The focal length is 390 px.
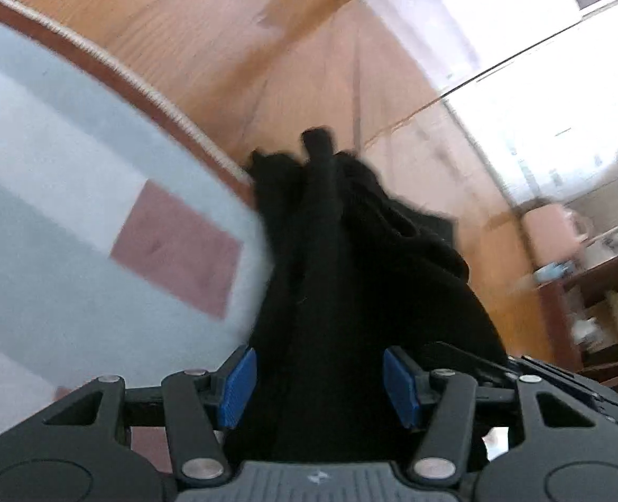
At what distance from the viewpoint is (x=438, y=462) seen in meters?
0.061

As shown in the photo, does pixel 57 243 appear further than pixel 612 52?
No

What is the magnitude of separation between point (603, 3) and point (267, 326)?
1614 millimetres

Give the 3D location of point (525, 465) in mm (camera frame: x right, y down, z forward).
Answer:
(39, 38, 55)

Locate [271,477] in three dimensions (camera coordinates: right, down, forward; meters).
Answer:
(-0.007, 0.038, 0.059)

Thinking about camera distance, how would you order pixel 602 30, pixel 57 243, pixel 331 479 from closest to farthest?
pixel 331 479
pixel 57 243
pixel 602 30

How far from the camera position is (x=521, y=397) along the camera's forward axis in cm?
8.1

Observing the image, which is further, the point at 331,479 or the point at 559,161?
the point at 559,161

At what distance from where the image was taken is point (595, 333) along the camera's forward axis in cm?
112.6

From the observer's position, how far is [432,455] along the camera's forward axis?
0.064 meters

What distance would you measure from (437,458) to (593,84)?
152.4 cm

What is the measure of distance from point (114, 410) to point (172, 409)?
0.014 m

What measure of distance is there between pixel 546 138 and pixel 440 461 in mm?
1493

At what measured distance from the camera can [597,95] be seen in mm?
1045

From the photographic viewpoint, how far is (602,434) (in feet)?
0.192

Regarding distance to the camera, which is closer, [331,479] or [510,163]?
[331,479]

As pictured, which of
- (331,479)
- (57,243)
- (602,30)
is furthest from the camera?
(602,30)

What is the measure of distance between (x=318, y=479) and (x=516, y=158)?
59.08 inches

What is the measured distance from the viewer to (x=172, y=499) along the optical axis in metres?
0.052

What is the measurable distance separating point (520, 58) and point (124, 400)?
143.9 centimetres

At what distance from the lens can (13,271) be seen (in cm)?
12.4

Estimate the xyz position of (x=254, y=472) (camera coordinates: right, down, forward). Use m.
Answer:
(-0.010, 0.038, 0.061)

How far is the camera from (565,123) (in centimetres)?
115.0
